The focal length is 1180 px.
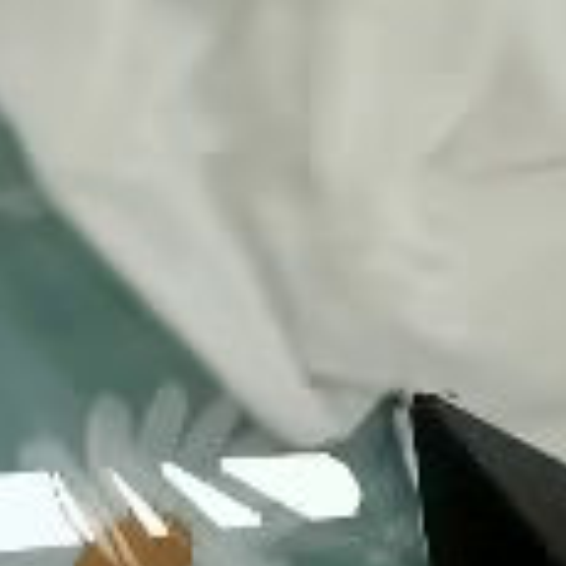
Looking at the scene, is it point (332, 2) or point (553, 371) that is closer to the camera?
point (332, 2)

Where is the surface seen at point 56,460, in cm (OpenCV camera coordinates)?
(-5.8, 4.6, 30.1)

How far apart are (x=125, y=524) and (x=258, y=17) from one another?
0.461ft

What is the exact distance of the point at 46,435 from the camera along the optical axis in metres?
0.297

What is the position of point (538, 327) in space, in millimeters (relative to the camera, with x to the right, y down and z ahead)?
(86, 15, 405)

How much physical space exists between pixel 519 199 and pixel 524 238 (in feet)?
0.045

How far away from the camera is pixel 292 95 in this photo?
1.012ft

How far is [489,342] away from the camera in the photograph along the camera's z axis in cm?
39.1

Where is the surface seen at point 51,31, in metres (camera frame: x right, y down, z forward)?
(-0.052, -0.057, 0.262)

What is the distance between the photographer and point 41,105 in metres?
0.266

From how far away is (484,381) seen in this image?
39.7cm

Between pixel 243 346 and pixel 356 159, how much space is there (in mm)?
60

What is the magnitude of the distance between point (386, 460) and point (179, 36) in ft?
0.525

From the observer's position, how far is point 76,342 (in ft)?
0.959

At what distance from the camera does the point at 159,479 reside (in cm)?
32.5

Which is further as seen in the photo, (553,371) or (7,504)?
(553,371)

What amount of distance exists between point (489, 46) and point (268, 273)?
95mm

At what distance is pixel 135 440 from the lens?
315mm

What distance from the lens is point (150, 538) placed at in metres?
0.331

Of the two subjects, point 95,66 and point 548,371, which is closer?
point 95,66

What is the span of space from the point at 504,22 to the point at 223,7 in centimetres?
9.8
